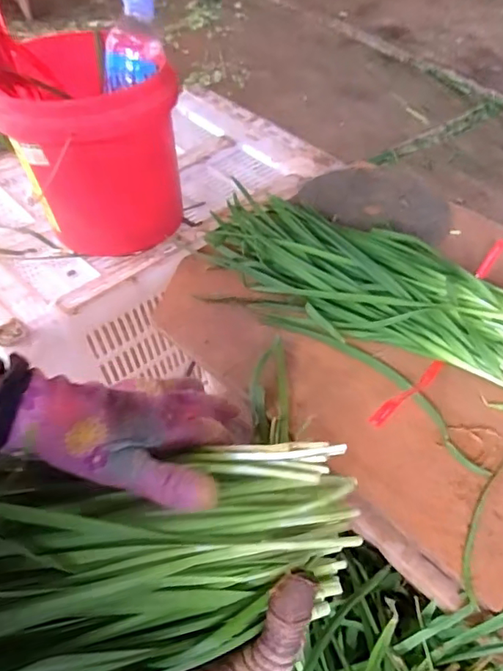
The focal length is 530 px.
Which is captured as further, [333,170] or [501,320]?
[333,170]

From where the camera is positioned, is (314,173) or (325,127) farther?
(325,127)

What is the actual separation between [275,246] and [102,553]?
0.439 meters

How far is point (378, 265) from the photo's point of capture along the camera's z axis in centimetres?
59.7

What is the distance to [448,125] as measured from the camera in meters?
1.786

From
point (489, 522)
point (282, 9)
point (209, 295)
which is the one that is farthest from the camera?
point (282, 9)

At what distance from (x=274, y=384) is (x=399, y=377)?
0.129 metres

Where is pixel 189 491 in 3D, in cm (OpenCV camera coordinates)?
(-3.4, 8.9, 29.3)

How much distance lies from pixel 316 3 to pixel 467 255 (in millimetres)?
2204

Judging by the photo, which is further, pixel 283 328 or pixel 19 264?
pixel 19 264

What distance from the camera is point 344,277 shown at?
604 mm

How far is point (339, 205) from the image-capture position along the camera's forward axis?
2.491 ft

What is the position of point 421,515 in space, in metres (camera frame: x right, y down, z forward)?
(0.147, 0.156, 0.429)

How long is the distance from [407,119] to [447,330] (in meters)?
1.415

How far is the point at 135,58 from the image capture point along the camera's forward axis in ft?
2.104

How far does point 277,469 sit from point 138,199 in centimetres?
44.0

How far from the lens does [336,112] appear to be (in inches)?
69.27

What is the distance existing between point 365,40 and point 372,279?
2037 mm

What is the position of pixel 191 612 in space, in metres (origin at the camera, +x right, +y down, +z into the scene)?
(-0.033, 0.158, 0.286)

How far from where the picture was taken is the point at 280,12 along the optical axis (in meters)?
2.448

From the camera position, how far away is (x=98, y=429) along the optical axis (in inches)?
12.03

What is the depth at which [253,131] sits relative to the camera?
929mm

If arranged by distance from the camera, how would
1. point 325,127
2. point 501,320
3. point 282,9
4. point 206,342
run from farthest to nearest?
point 282,9
point 325,127
point 206,342
point 501,320
